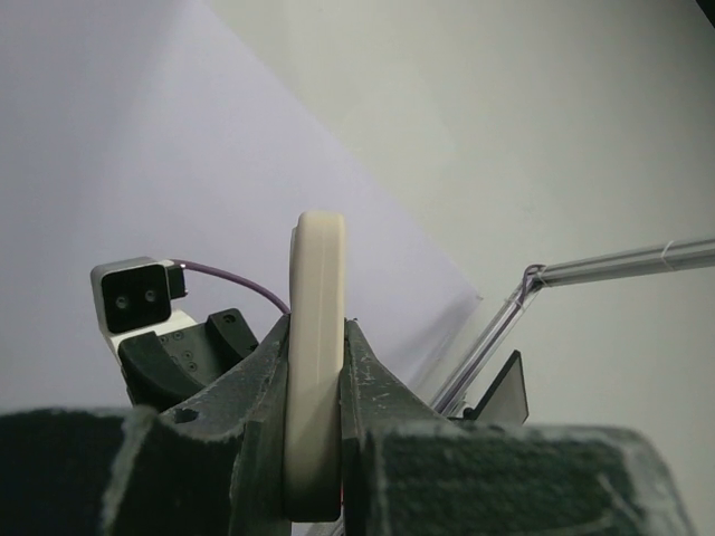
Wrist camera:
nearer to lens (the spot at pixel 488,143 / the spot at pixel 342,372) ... the spot at pixel 342,372
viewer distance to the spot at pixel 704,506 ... 123.0 centimetres
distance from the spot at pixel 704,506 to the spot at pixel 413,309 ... 95.8 centimetres
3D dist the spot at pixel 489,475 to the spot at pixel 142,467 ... 2.6 centimetres
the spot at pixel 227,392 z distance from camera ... 8.7 centimetres
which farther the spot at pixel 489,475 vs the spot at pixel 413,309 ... the spot at pixel 413,309
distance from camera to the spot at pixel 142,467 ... 3.7 centimetres
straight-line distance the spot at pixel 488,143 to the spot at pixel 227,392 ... 111.5 centimetres
